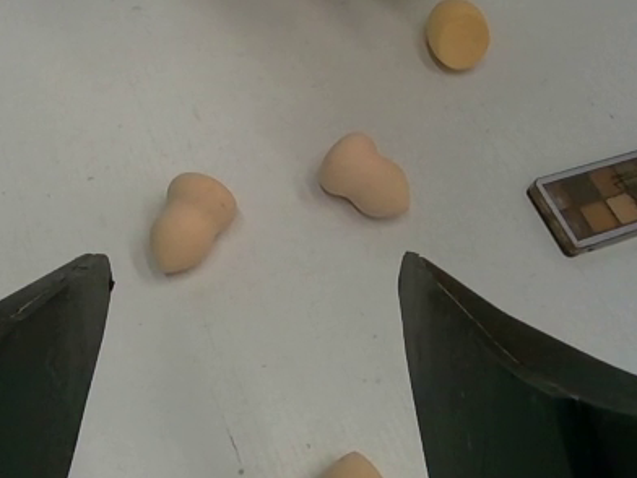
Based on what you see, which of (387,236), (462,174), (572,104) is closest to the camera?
(387,236)

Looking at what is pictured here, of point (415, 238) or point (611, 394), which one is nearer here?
point (611, 394)

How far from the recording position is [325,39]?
1.470ft

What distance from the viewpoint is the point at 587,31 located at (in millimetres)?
496

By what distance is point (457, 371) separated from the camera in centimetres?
10.7

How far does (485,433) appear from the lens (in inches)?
3.67

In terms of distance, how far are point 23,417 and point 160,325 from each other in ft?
0.772

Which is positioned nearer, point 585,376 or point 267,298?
point 585,376

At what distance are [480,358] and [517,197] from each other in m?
0.334

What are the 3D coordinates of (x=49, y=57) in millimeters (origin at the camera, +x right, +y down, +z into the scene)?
(-178, -119, 402)

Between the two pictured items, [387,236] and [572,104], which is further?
[572,104]

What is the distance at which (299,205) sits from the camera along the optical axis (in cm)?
38.1

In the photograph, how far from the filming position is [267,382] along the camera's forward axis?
0.329 m

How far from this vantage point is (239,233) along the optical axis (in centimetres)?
36.6

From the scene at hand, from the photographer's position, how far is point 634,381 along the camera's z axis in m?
0.084

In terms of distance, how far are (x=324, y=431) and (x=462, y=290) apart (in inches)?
8.59

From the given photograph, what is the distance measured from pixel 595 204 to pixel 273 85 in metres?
0.220

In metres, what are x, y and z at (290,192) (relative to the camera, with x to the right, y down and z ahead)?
(-0.018, -0.028, 0.384)

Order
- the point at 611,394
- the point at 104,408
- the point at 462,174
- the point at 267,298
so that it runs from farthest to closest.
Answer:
1. the point at 462,174
2. the point at 267,298
3. the point at 104,408
4. the point at 611,394

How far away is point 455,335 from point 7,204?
0.316 meters

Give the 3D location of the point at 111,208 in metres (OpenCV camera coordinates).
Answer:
(-0.120, -0.017, 0.360)

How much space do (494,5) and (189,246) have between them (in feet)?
1.054

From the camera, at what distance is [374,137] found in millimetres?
414
